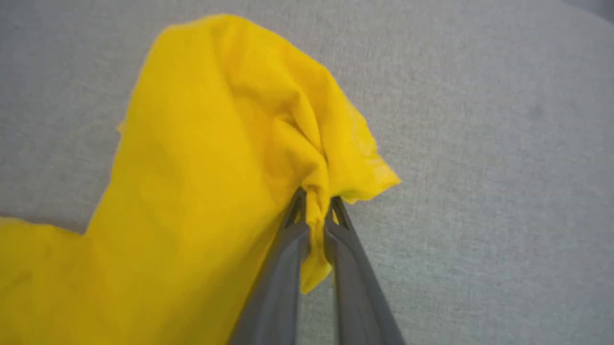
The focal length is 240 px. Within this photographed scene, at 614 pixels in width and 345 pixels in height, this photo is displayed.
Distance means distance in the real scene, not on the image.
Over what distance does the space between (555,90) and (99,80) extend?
0.31 meters

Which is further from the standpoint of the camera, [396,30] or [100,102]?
[396,30]

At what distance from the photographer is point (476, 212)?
136 millimetres

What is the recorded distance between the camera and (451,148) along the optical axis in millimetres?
145

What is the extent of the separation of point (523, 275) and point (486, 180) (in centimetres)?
5.7

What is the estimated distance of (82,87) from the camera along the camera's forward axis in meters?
0.13

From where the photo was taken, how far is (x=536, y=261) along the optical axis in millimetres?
135

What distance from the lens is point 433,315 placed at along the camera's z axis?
0.12 m

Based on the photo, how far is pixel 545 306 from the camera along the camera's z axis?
0.427 feet

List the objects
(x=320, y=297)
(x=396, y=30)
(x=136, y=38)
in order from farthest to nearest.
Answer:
1. (x=396, y=30)
2. (x=136, y=38)
3. (x=320, y=297)

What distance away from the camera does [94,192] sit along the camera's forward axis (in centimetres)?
12.0

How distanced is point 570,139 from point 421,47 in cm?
12.4

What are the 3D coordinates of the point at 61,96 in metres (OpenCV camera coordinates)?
(-0.142, -0.043, 0.130)

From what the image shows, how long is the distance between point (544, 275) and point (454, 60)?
0.484 feet

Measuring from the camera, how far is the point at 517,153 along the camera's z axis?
150 mm

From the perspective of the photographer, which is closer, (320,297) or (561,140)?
(320,297)

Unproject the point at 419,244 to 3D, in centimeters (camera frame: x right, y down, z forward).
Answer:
(6.1, 3.9, 12.8)

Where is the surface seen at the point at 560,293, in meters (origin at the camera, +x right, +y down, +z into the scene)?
(0.150, 0.073, 0.133)

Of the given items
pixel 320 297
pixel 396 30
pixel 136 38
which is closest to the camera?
pixel 320 297

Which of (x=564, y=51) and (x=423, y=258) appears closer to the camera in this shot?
(x=423, y=258)

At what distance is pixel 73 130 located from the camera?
0.13m

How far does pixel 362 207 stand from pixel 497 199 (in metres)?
0.09

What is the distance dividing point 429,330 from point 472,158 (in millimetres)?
101
